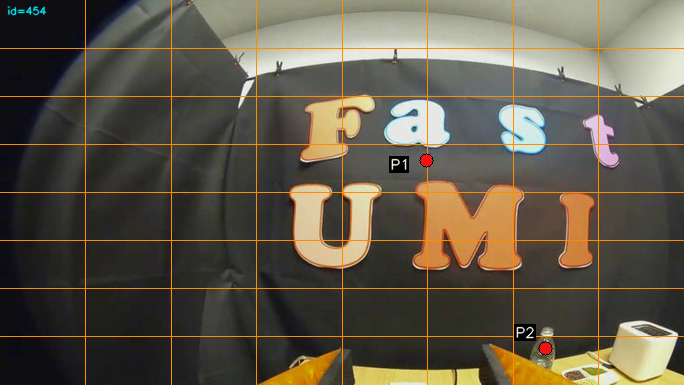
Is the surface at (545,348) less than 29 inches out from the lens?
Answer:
Yes
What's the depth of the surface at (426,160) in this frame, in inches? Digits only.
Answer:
34.0
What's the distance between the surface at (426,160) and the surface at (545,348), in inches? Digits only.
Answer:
28.6
